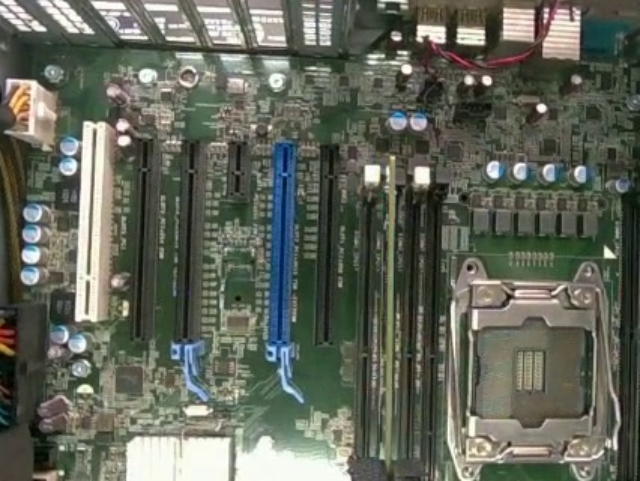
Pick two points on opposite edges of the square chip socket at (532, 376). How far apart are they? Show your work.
True size ≈ 8.3 cm
Edge pixels: (531, 282), (533, 462)
Size in the image = √((533 - 531)² + (462 - 282)²) = 180 px
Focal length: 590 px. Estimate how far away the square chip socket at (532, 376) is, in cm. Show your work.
Depth = focal length × true size / size in the image = 590 × 8.3 / 180 = 27.2 cm
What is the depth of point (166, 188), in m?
0.269
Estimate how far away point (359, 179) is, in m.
0.276
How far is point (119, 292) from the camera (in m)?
0.267
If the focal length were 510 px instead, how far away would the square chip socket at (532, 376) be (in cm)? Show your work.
Depth = focal length × true size / size in the image = 510 × 8.3 / 180 = 23.5 cm
